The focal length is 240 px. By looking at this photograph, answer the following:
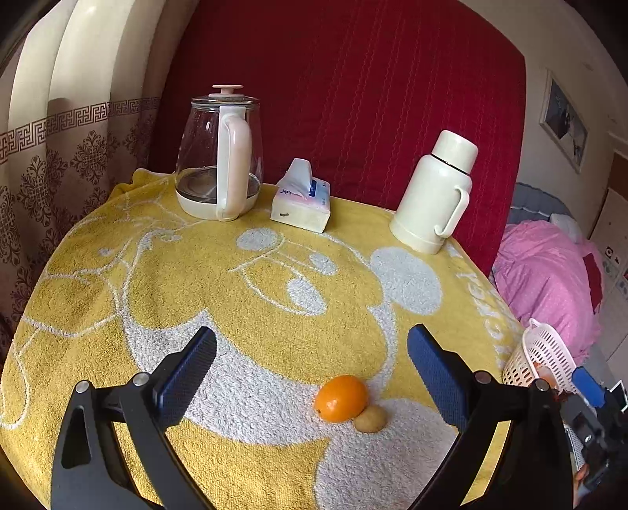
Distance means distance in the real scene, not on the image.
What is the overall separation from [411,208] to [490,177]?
0.886 m

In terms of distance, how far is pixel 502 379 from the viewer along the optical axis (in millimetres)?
224

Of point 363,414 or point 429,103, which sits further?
point 429,103

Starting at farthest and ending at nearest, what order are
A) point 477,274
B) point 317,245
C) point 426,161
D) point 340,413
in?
point 477,274 → point 426,161 → point 317,245 → point 340,413

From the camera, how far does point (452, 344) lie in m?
0.270

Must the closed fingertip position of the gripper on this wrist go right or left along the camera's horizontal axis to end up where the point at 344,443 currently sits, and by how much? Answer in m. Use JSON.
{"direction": "right", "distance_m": 0.027}

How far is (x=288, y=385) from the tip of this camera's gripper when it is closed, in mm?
97

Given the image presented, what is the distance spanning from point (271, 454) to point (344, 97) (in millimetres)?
985

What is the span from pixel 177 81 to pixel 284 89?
443 millimetres

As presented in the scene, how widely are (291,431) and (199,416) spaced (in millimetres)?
73

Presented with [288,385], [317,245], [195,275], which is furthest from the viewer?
[317,245]

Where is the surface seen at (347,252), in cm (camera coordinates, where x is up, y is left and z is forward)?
(1.0, -5.6, 36.9)

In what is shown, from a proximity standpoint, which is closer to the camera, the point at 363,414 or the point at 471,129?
the point at 363,414

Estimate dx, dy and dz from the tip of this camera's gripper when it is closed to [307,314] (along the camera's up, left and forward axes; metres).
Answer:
(-0.026, 0.004, 0.128)

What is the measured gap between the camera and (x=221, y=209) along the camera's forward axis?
326mm

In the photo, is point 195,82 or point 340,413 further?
point 195,82

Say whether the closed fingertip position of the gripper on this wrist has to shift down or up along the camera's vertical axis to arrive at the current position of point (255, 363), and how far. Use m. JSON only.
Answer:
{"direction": "down", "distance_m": 0.058}

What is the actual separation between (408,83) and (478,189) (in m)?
0.586

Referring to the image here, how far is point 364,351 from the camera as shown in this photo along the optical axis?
9.31 inches

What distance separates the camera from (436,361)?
79mm

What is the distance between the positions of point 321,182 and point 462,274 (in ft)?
1.129

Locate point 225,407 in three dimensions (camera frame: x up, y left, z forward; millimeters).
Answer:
(-118, 68, 157)

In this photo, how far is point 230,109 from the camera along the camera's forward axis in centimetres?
26.4

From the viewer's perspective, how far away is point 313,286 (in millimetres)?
291

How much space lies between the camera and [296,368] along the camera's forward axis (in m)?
0.204

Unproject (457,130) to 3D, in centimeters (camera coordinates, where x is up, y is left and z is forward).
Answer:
(57.5, -65.2, 81.9)

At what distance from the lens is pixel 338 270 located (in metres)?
0.321
